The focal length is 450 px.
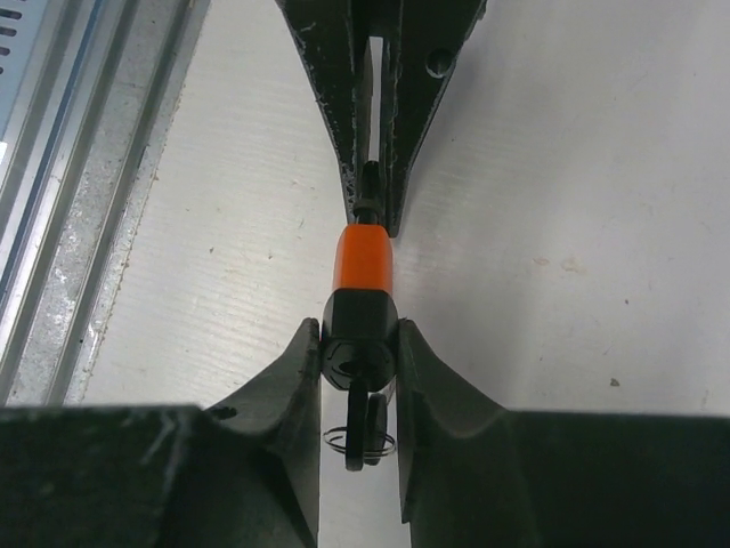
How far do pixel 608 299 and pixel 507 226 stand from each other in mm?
54

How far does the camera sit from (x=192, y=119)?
0.219m

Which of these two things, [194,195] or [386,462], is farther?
[194,195]

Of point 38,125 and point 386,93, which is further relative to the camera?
point 38,125

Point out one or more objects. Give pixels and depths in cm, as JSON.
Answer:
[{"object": "boxy black cap", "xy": [359, 331], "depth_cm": 12.2}, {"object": "key", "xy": [365, 438], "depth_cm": 12.8}]

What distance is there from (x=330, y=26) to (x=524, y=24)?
0.134 meters

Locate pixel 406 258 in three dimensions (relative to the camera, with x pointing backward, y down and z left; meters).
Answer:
(-0.203, -0.008, -0.018)

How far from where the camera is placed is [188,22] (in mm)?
227

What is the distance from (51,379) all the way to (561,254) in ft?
0.825

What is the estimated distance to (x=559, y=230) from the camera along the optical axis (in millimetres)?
197

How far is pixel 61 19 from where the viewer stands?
0.235 m

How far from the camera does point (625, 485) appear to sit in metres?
0.031

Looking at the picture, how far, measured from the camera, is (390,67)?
5.21 inches

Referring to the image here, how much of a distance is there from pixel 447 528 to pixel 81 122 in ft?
0.847

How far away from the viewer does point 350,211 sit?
0.173 m

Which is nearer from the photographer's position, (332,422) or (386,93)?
(386,93)

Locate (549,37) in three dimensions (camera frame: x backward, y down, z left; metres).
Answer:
(-0.205, -0.112, -0.085)

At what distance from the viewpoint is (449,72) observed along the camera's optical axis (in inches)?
4.96
